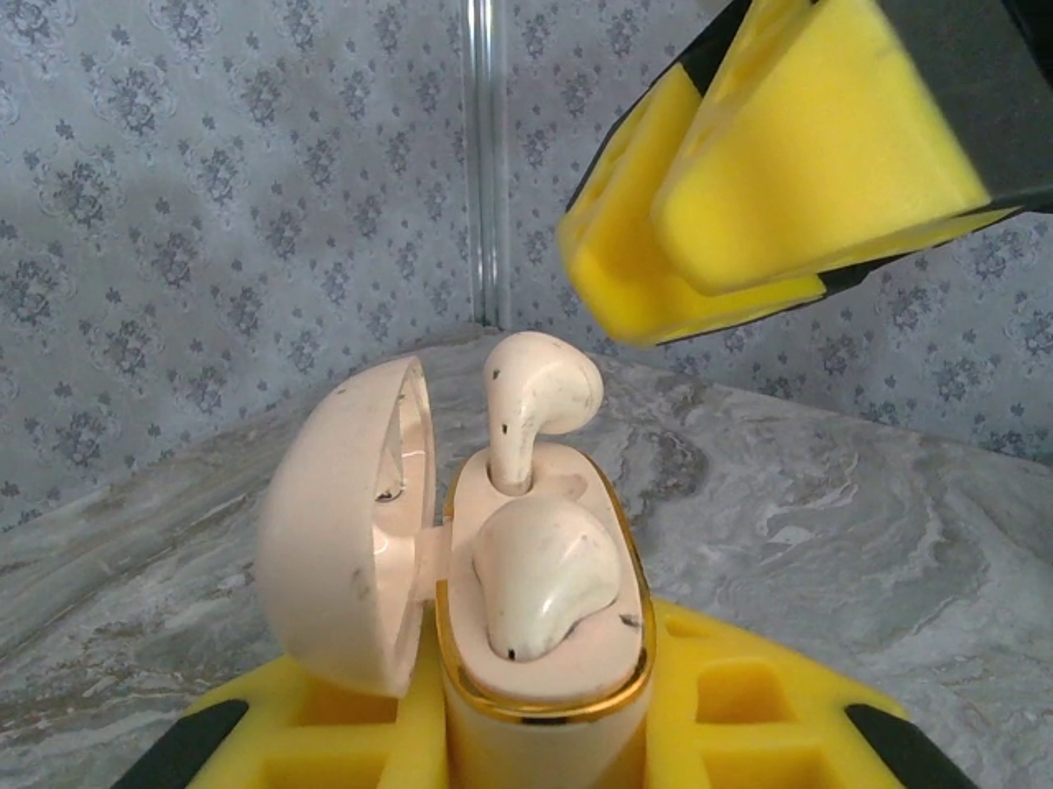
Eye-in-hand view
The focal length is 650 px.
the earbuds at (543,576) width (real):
1.6 cm
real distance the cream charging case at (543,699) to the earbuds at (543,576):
1.2 cm
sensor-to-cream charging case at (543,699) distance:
6.1 cm
